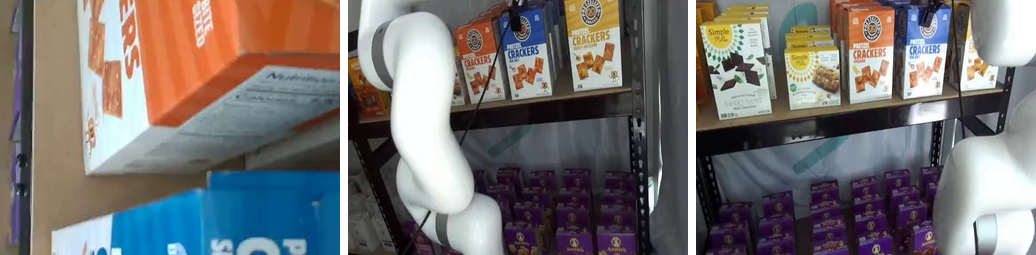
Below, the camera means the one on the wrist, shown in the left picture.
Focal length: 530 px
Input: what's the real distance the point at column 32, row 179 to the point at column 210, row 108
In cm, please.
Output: 16.8 centimeters
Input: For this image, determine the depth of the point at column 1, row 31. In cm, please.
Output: 101.0 centimeters
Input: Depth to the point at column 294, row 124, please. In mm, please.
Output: 219 millimeters
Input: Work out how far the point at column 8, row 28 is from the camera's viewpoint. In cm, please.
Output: 101.1 centimeters
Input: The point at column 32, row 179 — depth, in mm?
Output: 321 millimeters
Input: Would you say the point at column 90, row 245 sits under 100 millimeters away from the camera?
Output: no
